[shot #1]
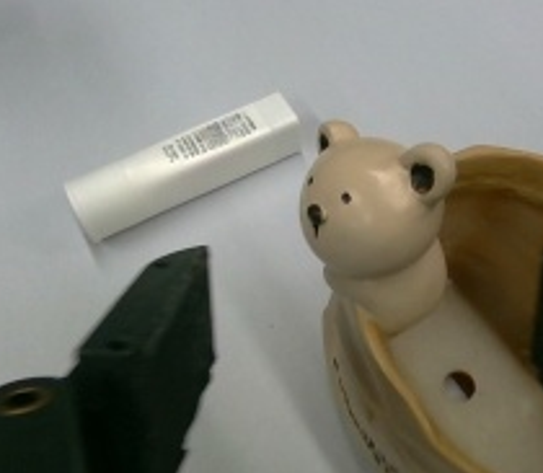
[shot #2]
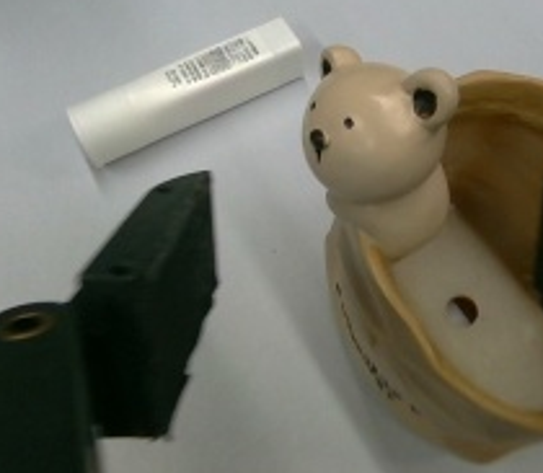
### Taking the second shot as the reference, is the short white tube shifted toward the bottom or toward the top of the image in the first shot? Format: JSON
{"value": "toward the bottom"}

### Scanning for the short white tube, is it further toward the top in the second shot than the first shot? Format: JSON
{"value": "yes"}

